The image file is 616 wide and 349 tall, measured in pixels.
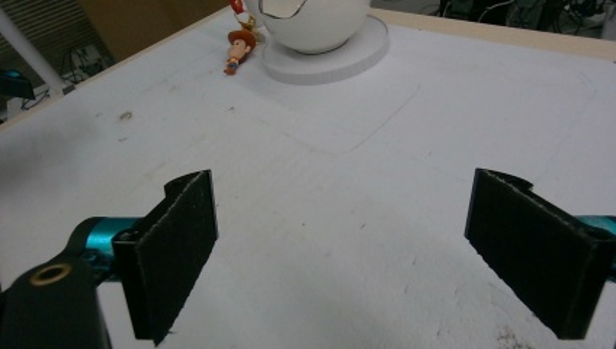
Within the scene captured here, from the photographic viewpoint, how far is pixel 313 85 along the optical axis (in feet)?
1.196

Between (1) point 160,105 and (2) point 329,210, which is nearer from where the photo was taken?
(2) point 329,210

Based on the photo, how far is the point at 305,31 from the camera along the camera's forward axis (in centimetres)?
34.4

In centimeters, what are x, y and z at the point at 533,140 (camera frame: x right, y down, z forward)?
(17.6, -2.6, 24.4)

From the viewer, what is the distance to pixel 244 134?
1.072 ft

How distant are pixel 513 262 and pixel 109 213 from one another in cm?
31.4

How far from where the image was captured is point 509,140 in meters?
0.249

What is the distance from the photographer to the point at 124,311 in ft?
0.705

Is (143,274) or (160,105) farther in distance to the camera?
(160,105)

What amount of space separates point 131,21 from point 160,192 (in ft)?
5.913

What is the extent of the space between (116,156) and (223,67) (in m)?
0.189

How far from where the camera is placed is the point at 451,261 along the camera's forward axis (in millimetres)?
192

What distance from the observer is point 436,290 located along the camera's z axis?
0.599ft

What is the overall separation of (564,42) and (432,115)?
0.581ft

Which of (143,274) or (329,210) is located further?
(329,210)

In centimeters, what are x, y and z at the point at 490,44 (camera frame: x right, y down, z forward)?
(20.4, -14.5, 35.0)

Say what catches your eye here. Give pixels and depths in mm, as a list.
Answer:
- bowl [313,22]: 335 mm

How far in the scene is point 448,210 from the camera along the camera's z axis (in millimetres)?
217
